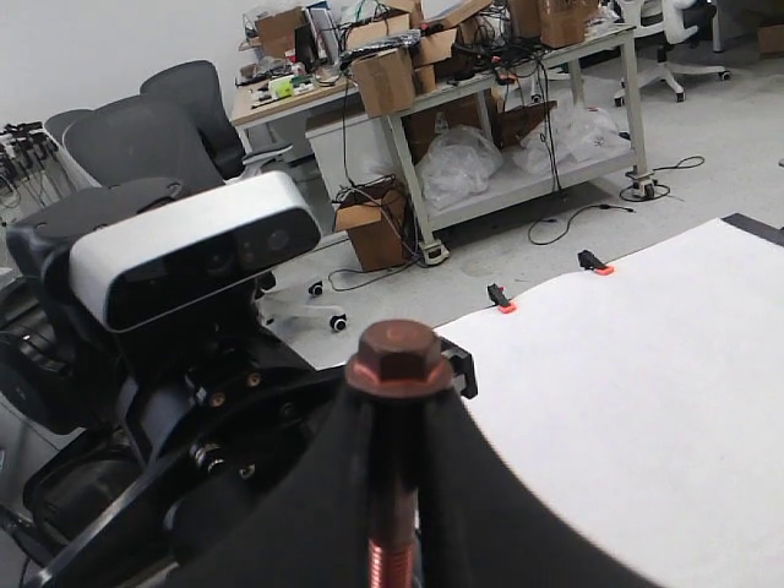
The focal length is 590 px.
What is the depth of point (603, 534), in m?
0.436
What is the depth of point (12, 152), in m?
4.302
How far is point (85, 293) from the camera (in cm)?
18.2
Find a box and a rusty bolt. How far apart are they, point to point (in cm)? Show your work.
Box: at (382, 74), depth ≈ 234.7 cm
Rusty bolt: at (398, 364), depth ≈ 10.6 cm
Offset in the image plane ≈ 78.5 cm
Depth offset = 234.7 − 10.6 = 224.1 cm
Distance = √(offset in the image plane² + depth offset²) = √(78.5² + 224.1²) = 237.5 cm
